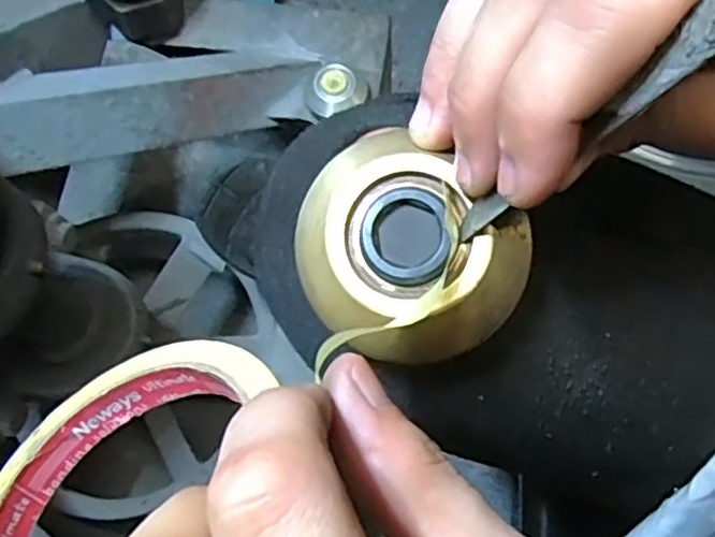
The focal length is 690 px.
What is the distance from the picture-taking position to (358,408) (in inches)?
5.75

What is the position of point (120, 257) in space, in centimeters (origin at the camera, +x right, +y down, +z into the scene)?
(-32.3, -1.5, 94.5)

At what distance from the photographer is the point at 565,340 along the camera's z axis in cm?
20.9

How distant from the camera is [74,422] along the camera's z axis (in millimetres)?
192

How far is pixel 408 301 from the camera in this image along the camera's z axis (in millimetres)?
178

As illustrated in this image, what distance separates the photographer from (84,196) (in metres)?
0.966

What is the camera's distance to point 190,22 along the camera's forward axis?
0.723 meters

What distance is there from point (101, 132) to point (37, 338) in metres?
0.183

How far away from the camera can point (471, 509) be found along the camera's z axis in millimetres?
141

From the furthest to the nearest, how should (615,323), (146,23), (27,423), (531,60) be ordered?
(146,23) → (27,423) → (615,323) → (531,60)

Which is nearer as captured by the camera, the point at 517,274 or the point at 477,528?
the point at 477,528

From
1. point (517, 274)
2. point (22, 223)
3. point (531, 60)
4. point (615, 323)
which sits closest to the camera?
point (531, 60)

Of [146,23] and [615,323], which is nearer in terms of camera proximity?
[615,323]

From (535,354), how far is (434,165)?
6.9 cm

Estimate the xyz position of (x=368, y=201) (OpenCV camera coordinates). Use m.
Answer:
(0.003, -0.018, 0.182)

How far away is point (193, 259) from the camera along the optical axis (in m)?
0.761

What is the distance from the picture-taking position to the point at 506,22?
145mm

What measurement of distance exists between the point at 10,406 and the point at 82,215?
1.485ft

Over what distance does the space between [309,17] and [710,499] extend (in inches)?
23.79

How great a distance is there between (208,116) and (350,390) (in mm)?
553

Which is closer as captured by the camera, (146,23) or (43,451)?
(43,451)

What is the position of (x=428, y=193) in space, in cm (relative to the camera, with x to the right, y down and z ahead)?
(1.9, -1.9, 17.9)

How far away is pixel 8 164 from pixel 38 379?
17.7cm
